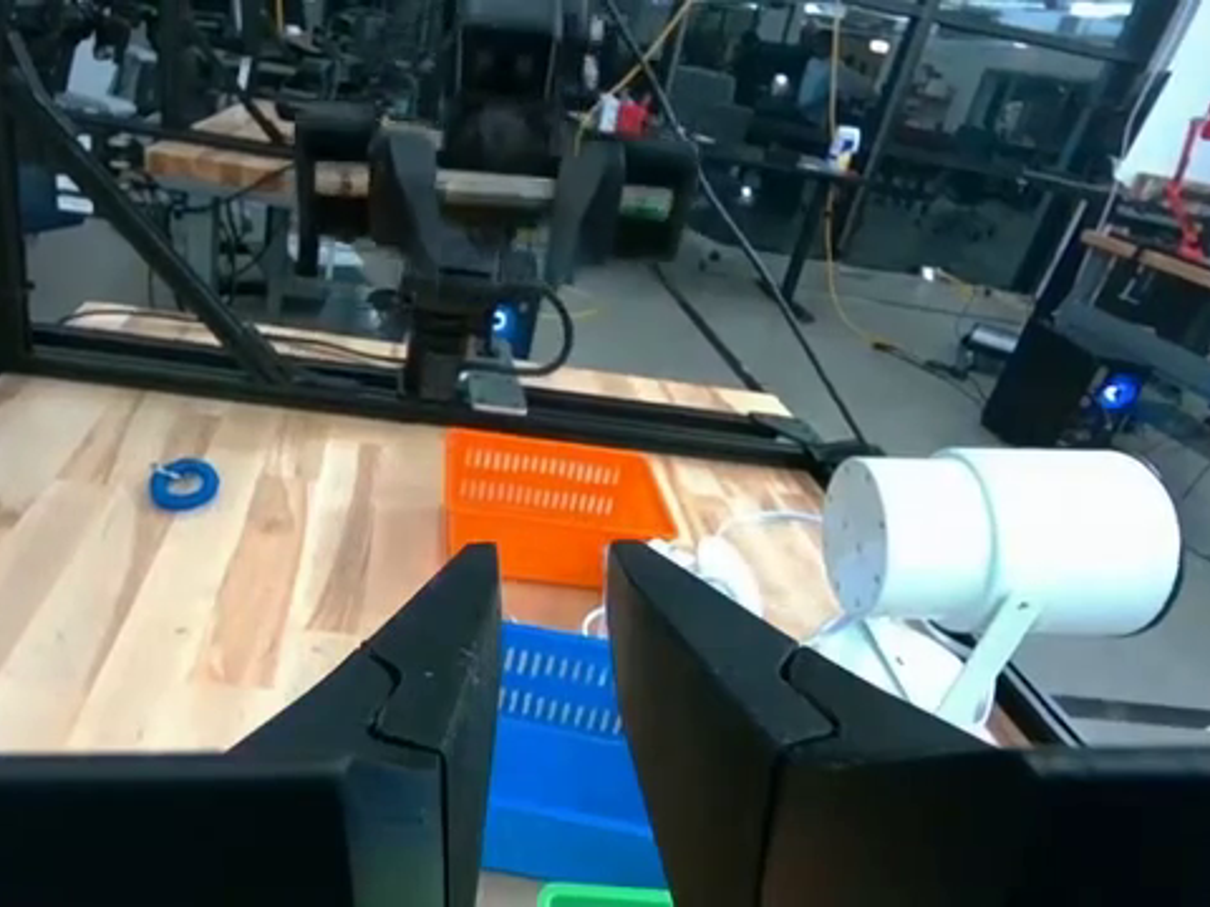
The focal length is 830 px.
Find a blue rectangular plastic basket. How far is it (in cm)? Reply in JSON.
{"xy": [565, 817], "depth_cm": 32.6}
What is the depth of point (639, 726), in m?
0.092
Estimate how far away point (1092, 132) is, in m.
3.721
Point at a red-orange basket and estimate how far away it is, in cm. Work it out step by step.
Pixel: (523, 490)
Edge pixels: (444, 499), (672, 526)
Apparent span = √((672 − 444)² + (526 − 499)²) = 230 px
Actual span ≈ 16.2 cm
Depth = focal length × actual span / apparent span = 830 × 16.2 / 230 = 58.5 cm
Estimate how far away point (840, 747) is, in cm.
5.8
